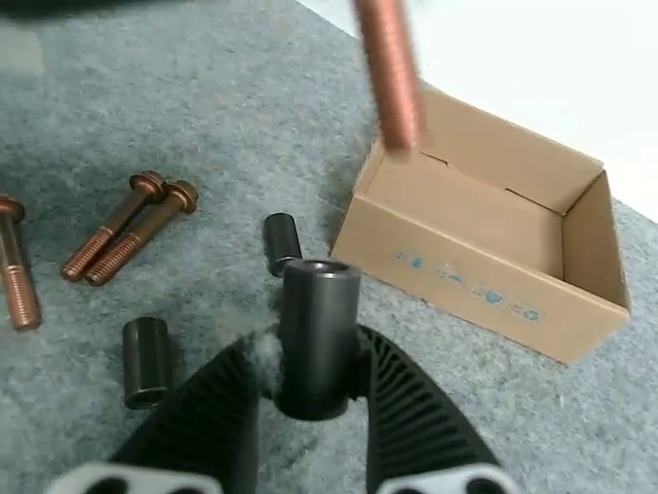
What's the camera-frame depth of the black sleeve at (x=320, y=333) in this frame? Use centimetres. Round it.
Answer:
11cm.
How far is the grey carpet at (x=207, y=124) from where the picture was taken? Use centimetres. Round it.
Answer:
Its depth is about 32cm.
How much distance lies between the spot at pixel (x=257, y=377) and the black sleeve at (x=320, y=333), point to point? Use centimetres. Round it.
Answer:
approx 2cm
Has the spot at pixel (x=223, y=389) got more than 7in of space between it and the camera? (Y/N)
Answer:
N
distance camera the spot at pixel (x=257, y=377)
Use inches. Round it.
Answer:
4in from the camera.
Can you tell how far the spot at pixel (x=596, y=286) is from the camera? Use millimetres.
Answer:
The depth is 270mm.
